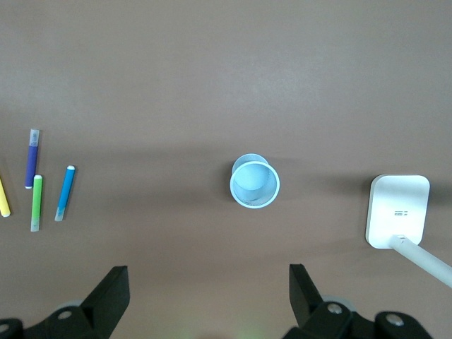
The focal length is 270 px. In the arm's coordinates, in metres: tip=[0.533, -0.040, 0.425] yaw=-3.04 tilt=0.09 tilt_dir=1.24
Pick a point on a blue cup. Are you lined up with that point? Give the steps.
Blue cup: at (254, 181)
Spot straight below the gripper: (227, 159)
Offset right in the picture ≈ 0.057 m
Offset up in the picture ≈ -0.045 m
Picture right, in the arm's axes = (cos(yaw), sin(yaw)) = (cos(-3.04), sin(-3.04)) = (-0.995, -0.101)
Picture up, in the arm's axes = (-sin(yaw), cos(yaw)) = (0.101, -0.995)
Move = offset right × picture right + offset up × picture up = 0.057 × (-0.995, -0.101) + (-0.045) × (0.101, -0.995) = (-0.061, 0.039) m
Goal = tip + move = (0.533, -0.040) + (-0.061, 0.039) = (0.472, -0.001) m
Distance to move = √((-0.061)² + 0.039²) = 0.072 m
Lined up (within 0.02 m)? 0.072 ≥ 0.02, so no
